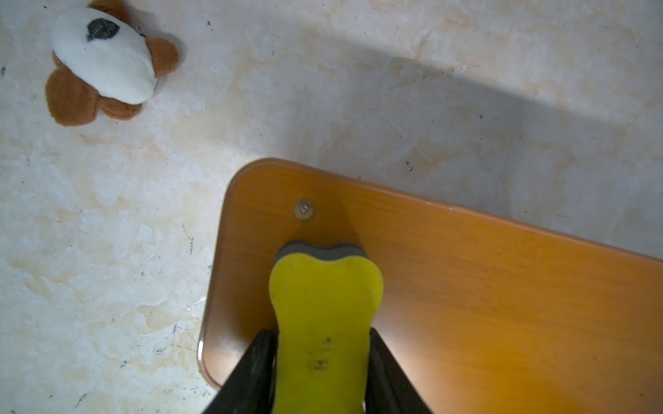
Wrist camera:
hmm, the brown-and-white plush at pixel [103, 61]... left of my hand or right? It's left for the brown-and-white plush at pixel [103, 61].
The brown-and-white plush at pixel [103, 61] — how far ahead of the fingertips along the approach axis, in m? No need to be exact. 0.15 meters or so.
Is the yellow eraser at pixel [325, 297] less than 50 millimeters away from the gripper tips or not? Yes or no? yes
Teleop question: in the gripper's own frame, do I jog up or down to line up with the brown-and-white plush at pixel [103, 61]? Shift up.
